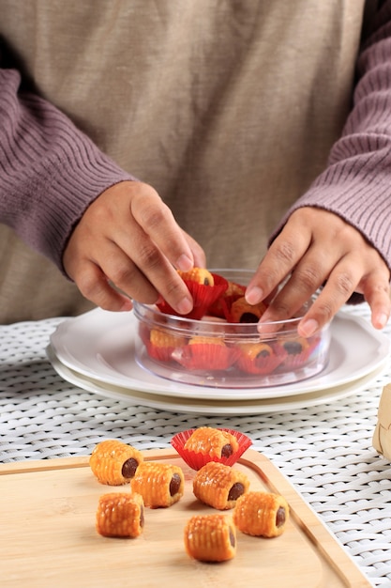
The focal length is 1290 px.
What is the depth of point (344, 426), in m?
0.984
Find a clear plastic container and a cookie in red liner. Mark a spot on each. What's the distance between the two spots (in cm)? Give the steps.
Clear plastic container: pixel (228, 347), depth ≈ 102.2 cm
Cookie in red liner: pixel (206, 455), depth ≈ 87.9 cm
Difference across the image ≈ 7.0 cm
Depth difference = 102.2 - 87.9 = 14.3 cm
Straight-line distance = √(difference across the image² + depth difference²) = √(7.0² + 14.3²) = 15.9 cm
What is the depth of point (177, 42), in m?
1.310
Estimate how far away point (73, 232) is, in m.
1.155
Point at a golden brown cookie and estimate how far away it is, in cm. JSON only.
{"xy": [261, 514], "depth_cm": 80.6}
